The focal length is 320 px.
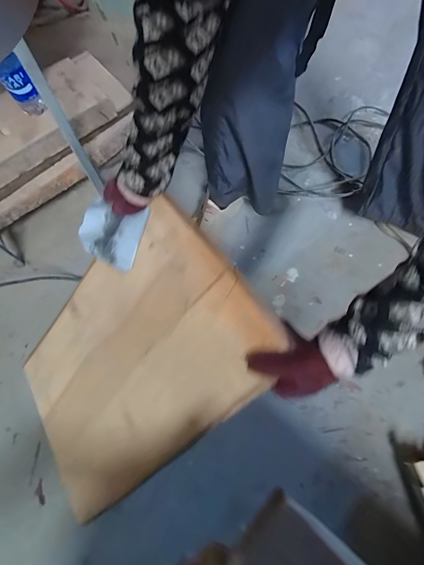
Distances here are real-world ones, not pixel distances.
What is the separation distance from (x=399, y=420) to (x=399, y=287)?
514mm

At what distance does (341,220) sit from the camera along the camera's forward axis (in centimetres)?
87.2

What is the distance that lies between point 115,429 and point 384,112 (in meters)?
1.11

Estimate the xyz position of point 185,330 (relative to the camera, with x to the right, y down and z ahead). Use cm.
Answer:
(-3.8, 7.0, 46.1)

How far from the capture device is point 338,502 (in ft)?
2.09

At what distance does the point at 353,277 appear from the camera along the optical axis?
808mm

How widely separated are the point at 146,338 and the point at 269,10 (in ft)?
1.70

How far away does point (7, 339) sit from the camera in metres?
0.78

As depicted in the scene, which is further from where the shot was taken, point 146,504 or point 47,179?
point 47,179

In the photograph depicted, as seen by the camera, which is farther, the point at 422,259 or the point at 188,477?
the point at 188,477

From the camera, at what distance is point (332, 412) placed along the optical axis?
2.303ft

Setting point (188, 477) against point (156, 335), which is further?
point (188, 477)

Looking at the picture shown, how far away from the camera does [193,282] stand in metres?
0.46

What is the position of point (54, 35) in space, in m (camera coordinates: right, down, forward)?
(-0.603, -0.943, 1.215)

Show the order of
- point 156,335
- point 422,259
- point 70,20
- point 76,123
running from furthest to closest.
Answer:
1. point 70,20
2. point 76,123
3. point 156,335
4. point 422,259

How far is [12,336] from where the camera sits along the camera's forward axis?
784mm

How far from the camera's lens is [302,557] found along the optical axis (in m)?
0.35

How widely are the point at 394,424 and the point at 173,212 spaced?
0.64 metres

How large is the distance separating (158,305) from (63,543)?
550mm

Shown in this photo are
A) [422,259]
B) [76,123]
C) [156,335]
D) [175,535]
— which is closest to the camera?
[422,259]

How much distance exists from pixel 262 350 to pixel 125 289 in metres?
0.26

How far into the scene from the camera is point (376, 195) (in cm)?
73.1

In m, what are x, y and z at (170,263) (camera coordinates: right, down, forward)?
(-0.062, -0.028, 0.479)
